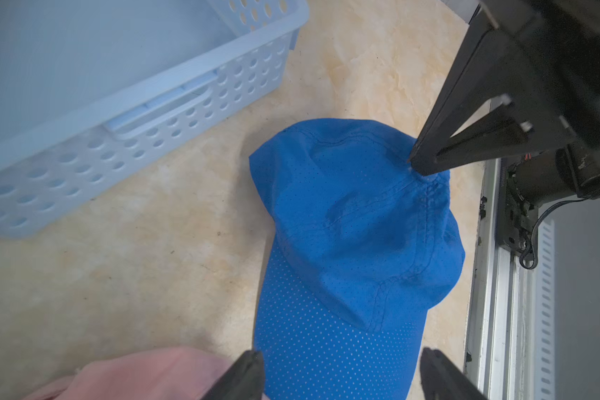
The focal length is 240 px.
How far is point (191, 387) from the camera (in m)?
0.134
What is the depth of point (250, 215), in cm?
20.6
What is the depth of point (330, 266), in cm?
14.6
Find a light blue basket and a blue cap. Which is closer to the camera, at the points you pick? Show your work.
Light blue basket: at (115, 76), depth: about 18.7 cm
Blue cap: at (366, 259), depth: about 14.4 cm
Comparison: 14.4 < 18.7
Answer: blue cap
